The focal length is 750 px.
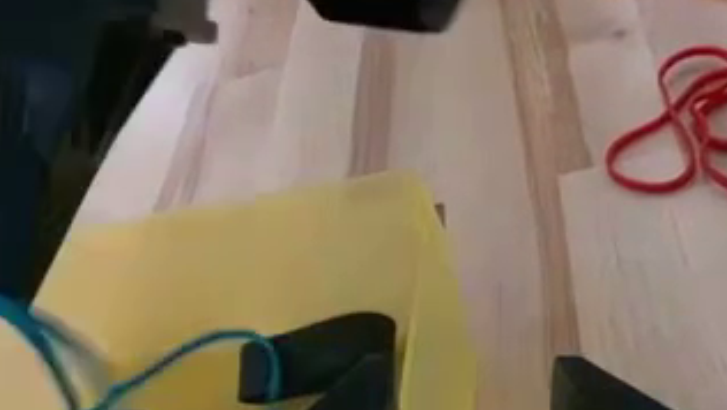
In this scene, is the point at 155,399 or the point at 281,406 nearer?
the point at 281,406

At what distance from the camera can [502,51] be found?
33.4 centimetres

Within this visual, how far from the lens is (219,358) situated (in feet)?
0.900

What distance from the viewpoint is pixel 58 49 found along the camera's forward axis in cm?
14.7

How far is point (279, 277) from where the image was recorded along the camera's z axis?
243mm

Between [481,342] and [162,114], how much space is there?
0.819 ft

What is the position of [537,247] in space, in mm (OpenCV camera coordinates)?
(60, 15, 253)

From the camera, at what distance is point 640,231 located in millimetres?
241

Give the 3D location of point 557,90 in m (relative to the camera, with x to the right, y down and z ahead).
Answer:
(0.080, -0.046, 0.303)

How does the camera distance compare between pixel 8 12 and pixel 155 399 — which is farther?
pixel 155 399

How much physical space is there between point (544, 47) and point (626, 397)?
26.0 cm

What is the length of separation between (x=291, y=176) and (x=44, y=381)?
13.0 centimetres

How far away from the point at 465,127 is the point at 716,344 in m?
0.140

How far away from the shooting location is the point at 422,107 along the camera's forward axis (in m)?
0.332

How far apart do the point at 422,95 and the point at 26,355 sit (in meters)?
0.193

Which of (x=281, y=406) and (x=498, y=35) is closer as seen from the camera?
(x=281, y=406)

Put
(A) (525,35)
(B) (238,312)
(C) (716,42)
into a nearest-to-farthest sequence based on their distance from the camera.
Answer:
(B) (238,312)
(C) (716,42)
(A) (525,35)

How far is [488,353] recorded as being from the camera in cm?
23.3

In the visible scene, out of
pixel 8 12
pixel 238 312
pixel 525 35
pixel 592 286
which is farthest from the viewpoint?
pixel 525 35

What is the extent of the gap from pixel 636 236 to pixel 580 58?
0.100 metres

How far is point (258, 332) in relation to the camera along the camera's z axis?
0.264 meters

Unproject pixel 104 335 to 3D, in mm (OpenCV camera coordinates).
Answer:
(-98, 50, 288)

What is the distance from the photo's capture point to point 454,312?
0.212m
